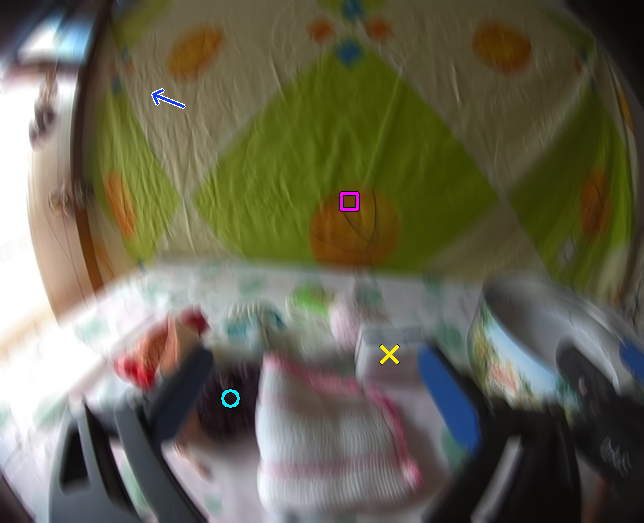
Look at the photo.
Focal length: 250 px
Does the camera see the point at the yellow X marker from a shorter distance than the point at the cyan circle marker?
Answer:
No.
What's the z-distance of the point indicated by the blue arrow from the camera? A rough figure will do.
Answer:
0.32 m.
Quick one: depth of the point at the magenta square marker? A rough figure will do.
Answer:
0.36 m.
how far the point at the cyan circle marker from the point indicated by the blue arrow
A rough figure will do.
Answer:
0.57 m.
